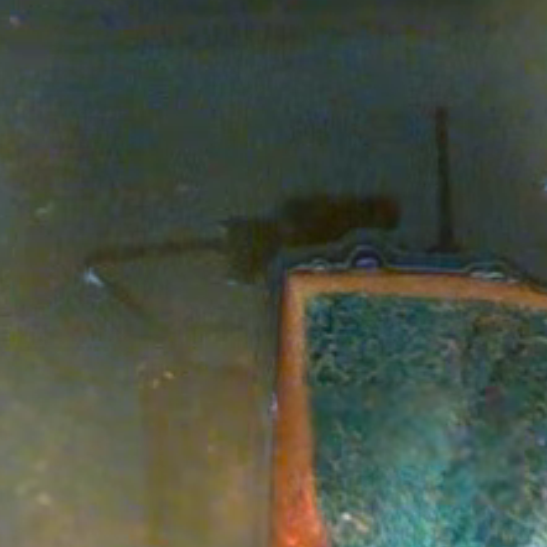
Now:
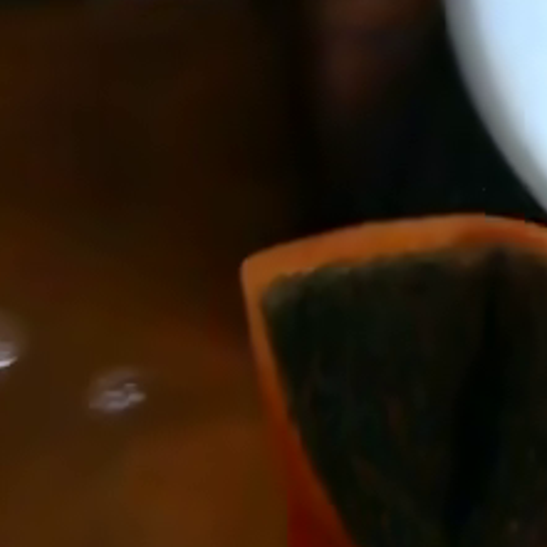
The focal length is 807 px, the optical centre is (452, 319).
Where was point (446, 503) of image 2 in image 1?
moved
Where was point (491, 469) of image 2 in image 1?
moved
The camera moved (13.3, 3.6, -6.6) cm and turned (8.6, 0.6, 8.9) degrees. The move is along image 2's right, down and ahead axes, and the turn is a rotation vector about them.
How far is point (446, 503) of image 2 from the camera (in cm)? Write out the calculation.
In image 1: it moved, so can't triangulate
Depth ≈ 8.2 cm
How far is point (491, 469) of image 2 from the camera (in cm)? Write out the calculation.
In image 1: it moved, so can't triangulate
Depth ≈ 8.3 cm
